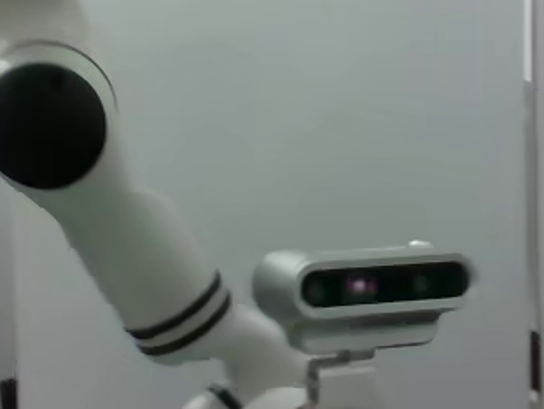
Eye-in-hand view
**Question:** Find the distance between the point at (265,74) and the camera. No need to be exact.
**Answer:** 73 centimetres.

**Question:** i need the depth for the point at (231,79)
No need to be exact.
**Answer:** 73 centimetres.

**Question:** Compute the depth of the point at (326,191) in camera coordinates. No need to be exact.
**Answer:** 74 centimetres.

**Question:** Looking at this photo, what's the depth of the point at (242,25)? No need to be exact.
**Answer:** 73 centimetres.

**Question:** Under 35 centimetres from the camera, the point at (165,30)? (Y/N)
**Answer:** N.

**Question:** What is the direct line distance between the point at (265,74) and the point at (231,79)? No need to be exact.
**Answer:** 2 centimetres.

